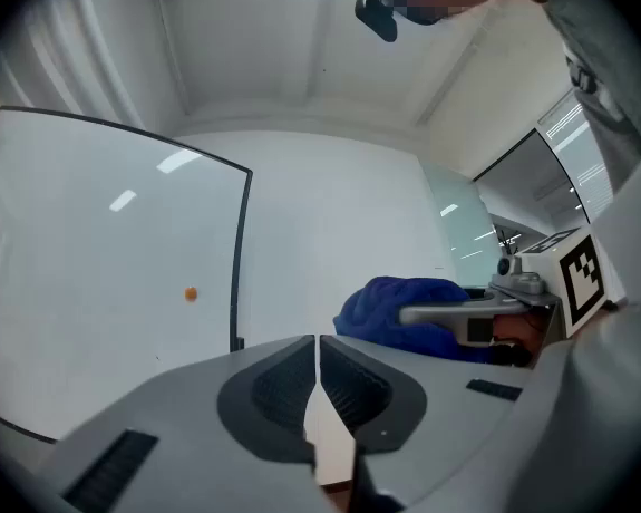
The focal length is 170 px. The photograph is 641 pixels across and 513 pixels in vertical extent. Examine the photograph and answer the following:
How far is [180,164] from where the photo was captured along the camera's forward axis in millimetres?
388

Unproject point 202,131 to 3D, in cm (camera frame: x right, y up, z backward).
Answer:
(-119.2, 125.3, -123.8)

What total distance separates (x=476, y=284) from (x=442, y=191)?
2.837 feet

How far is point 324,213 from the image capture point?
99.8 cm

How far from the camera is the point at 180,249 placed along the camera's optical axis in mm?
367

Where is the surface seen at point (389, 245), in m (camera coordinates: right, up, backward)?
(0.435, 0.066, -1.010)

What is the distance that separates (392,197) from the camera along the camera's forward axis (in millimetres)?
1142

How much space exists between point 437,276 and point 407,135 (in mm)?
1741

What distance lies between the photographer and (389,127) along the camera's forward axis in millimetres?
1634

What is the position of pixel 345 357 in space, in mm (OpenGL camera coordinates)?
(13, -54, -82)

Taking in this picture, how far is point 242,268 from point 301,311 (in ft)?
1.218

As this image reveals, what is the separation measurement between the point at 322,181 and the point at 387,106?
1783 mm

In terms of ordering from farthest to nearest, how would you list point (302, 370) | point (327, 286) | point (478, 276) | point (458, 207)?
1. point (458, 207)
2. point (478, 276)
3. point (327, 286)
4. point (302, 370)

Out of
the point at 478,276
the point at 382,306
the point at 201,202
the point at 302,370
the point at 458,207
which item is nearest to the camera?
the point at 302,370

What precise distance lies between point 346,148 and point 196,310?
143.7 cm

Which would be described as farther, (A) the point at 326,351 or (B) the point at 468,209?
(B) the point at 468,209

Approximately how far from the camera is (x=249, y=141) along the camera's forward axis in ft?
3.473

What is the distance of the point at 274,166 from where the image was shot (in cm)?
103.2

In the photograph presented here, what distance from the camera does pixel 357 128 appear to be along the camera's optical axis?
1.478 metres

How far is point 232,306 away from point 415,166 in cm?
175.6

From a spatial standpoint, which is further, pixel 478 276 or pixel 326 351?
pixel 478 276

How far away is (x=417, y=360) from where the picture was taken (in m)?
0.068

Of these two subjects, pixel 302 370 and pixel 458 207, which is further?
pixel 458 207
